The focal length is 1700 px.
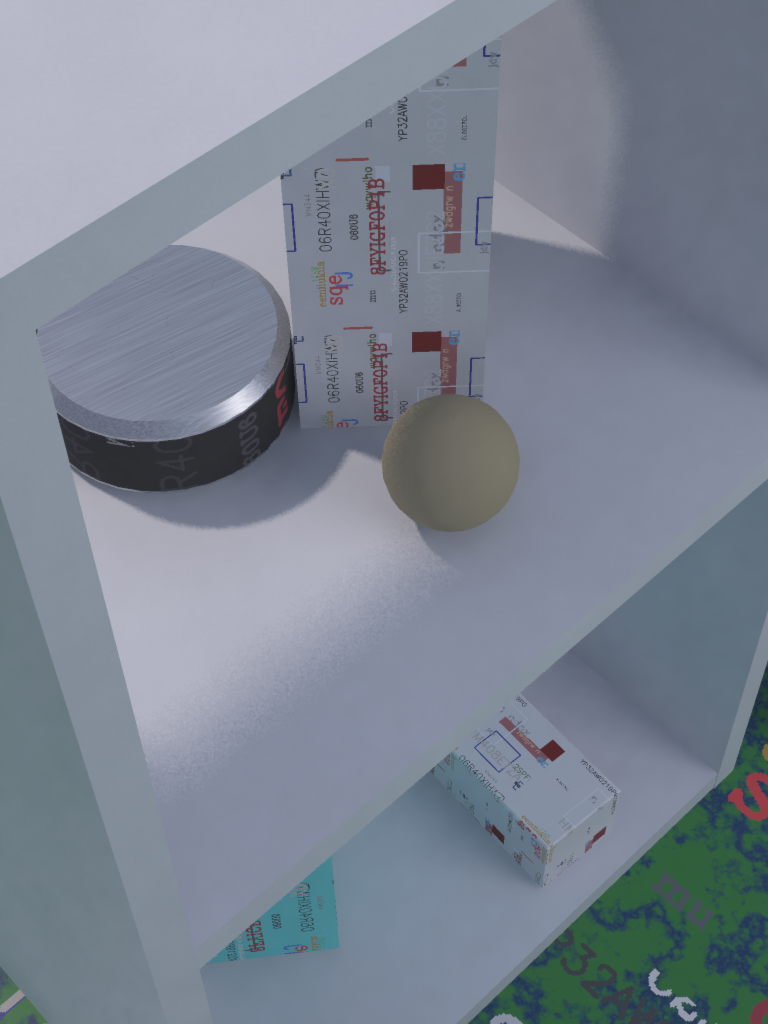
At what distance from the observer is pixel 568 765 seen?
732 millimetres

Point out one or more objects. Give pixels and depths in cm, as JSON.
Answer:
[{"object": "can", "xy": [172, 372], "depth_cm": 53.4}]

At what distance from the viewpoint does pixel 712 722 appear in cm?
74.8

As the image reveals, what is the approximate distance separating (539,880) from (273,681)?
0.896 feet

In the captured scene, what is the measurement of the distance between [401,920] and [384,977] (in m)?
0.026

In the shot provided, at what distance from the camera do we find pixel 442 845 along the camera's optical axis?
0.752 meters

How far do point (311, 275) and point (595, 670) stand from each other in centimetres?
35.2

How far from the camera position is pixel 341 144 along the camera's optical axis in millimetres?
467

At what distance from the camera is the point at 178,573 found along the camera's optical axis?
1.739 ft

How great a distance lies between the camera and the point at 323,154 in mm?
470

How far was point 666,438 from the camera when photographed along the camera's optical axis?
0.560 metres

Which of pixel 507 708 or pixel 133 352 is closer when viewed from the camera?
pixel 133 352

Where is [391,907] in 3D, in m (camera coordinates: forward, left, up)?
(0.735, -0.003, -0.171)

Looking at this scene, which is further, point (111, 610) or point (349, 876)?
point (349, 876)

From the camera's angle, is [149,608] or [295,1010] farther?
[295,1010]

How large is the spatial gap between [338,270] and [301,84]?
0.754 ft

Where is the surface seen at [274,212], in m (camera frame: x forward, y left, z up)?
(0.627, 0.040, 0.110)

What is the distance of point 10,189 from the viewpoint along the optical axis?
26.2 cm
